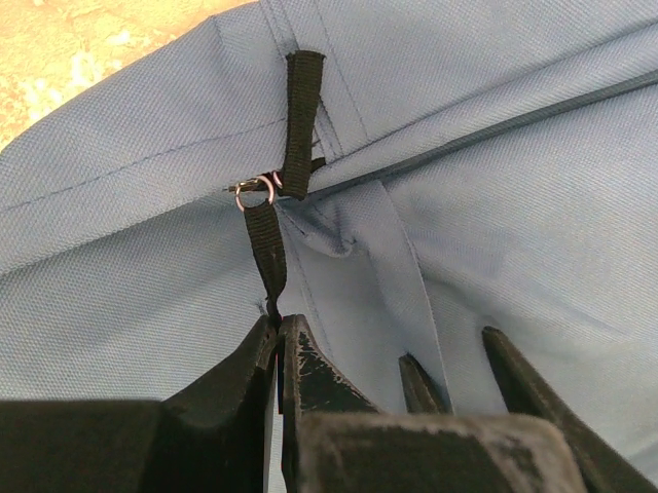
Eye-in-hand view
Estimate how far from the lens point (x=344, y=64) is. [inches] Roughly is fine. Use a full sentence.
Looking through the camera, point (x=344, y=64) is about 6 in away.
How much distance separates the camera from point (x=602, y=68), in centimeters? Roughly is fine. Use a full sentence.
In camera coordinates, point (x=602, y=68) has a depth of 16 cm.
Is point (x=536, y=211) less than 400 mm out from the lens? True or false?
True.
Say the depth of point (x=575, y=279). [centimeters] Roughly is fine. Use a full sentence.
Along the camera's viewing axis, point (x=575, y=279) is 17 cm out.
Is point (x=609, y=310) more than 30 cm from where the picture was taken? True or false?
False.
